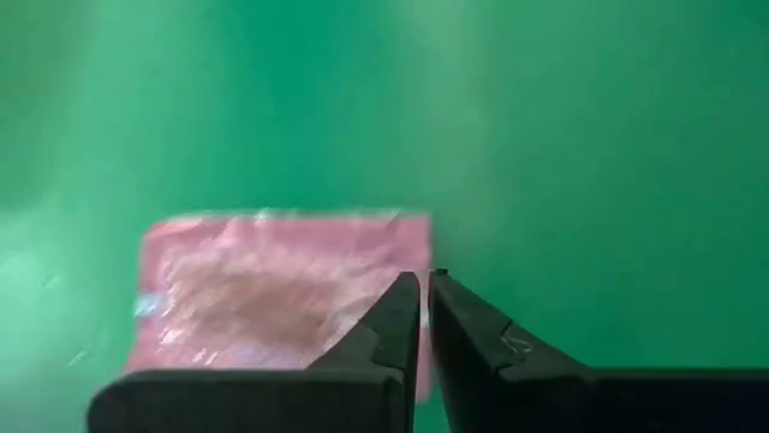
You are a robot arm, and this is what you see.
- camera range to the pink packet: 137 millimetres
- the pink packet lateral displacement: left 54 millimetres
